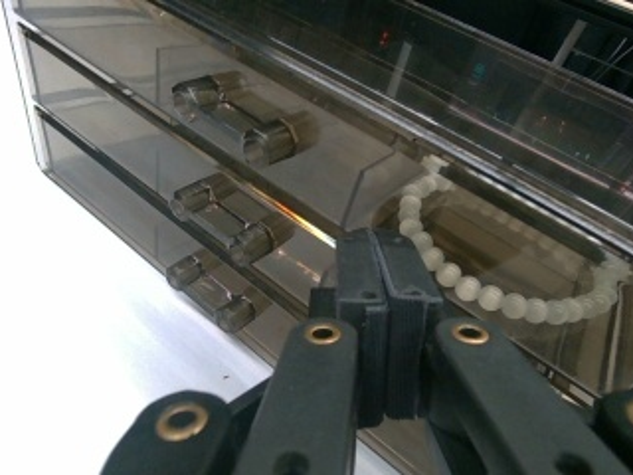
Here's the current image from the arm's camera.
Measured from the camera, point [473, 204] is 8.9 cm away.
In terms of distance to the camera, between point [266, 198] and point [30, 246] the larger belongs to point [30, 246].
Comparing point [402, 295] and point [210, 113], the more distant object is point [210, 113].
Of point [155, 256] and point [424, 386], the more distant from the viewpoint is point [155, 256].
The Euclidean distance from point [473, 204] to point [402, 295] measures 2.9 cm.
